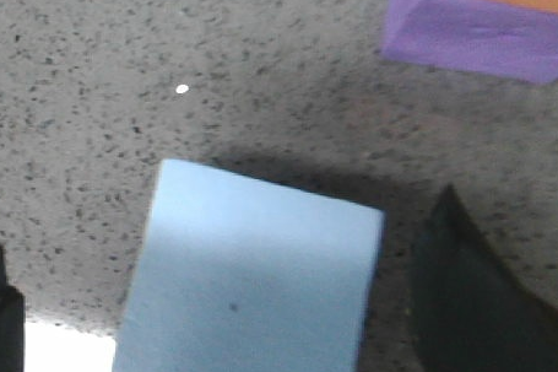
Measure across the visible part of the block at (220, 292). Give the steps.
Physical span ≈ 5.9 cm
Opposite edges: (134, 271), (362, 329)
Span in pixels = √((362 - 134)² + (329 - 271)²) = 235 px
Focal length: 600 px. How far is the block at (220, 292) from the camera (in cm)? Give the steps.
Distance = focal length × physical span / span in pixels = 600 × 5.9 / 235 = 15.1 cm
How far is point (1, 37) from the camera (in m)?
0.240
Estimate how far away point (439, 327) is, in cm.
10.2
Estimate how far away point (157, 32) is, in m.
0.236
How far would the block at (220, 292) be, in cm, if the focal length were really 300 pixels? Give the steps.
Distance = focal length × physical span / span in pixels = 300 × 5.9 / 235 = 7.5 cm
